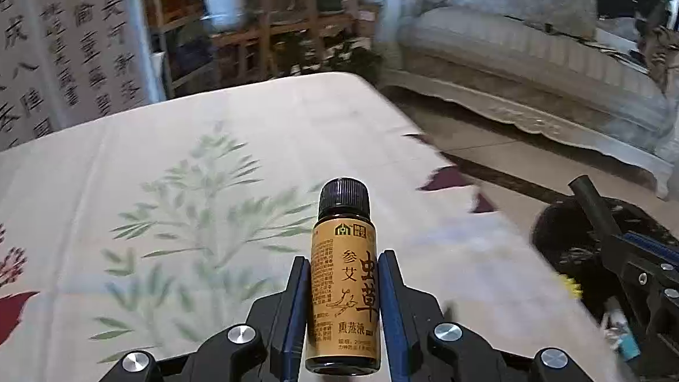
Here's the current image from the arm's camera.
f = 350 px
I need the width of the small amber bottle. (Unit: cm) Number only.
2.1
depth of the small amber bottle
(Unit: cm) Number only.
9.7
